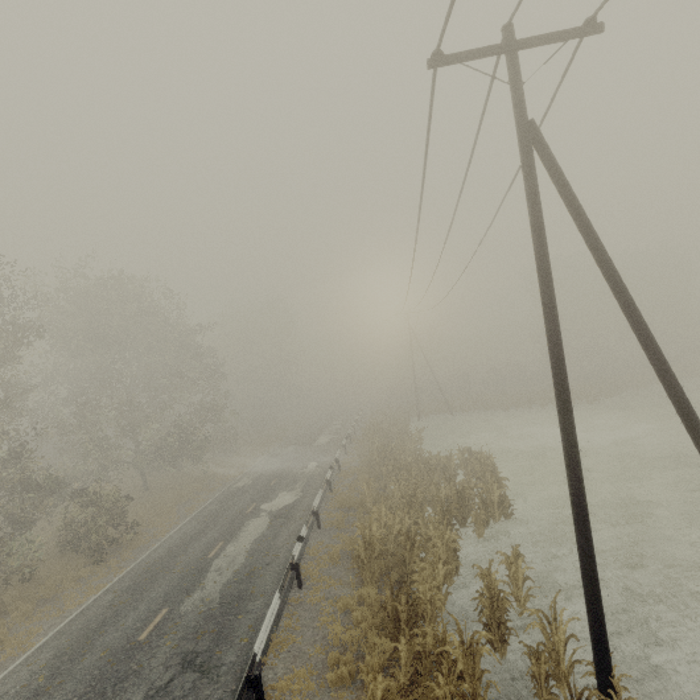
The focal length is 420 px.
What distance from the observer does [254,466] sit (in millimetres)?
34372

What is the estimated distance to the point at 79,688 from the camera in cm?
1004

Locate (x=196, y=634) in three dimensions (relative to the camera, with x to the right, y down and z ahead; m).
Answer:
(-4.26, 7.93, 11.53)

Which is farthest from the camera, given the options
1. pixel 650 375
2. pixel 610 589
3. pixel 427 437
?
pixel 650 375

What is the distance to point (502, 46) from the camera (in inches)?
293

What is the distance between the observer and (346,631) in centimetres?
1006

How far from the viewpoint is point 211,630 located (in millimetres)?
11575

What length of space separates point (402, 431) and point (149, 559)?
22704 mm

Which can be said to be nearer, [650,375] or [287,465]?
[287,465]

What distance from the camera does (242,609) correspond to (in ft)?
41.0

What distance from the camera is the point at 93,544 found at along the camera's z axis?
61.3 feet

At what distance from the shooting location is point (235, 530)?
766 inches

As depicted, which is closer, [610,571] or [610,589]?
[610,589]

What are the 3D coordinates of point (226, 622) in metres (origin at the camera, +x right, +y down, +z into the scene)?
(-3.53, 7.85, 11.91)

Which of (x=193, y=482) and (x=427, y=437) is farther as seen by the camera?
(x=427, y=437)

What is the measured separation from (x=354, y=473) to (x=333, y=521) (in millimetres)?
9342

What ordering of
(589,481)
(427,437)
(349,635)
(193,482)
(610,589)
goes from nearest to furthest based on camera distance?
1. (349,635)
2. (610,589)
3. (589,481)
4. (193,482)
5. (427,437)

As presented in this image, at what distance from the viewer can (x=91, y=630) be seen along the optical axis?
502 inches
